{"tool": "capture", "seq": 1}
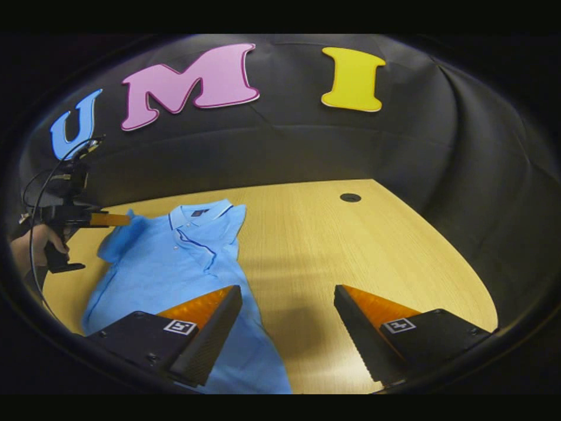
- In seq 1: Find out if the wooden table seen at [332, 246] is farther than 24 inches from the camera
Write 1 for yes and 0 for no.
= 0
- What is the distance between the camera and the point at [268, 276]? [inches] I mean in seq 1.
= 10
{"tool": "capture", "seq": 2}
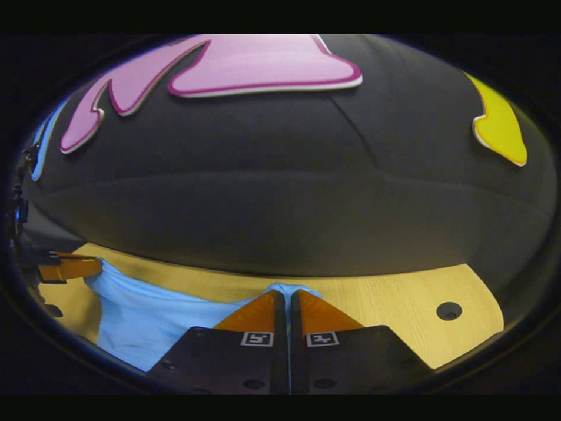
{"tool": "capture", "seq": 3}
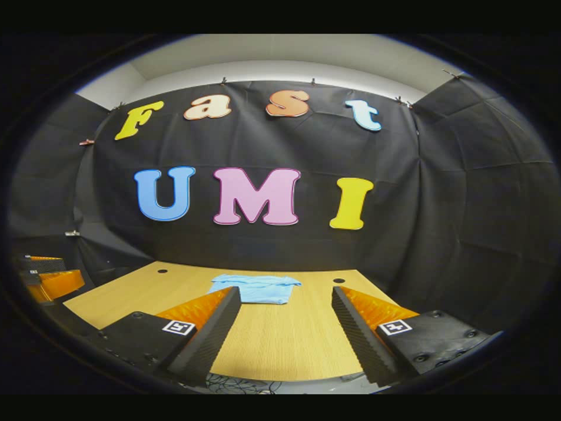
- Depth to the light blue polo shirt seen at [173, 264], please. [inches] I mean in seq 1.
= 11
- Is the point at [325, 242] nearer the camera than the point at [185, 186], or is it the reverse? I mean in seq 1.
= point at [325, 242]
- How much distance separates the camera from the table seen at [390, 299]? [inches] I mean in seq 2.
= 9
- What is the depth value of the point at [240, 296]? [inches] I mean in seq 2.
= 11
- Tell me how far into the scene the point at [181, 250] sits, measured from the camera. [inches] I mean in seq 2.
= 11
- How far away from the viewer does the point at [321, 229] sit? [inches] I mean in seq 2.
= 9
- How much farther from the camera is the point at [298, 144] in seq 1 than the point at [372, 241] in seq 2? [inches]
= 10
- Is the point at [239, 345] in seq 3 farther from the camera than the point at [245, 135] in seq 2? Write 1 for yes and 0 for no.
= 1
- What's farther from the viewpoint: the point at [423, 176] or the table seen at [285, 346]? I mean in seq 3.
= point at [423, 176]
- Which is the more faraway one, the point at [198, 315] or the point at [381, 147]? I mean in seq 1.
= point at [381, 147]
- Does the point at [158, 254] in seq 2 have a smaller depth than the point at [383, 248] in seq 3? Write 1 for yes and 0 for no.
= 1
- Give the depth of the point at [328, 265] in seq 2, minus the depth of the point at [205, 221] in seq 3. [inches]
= -20
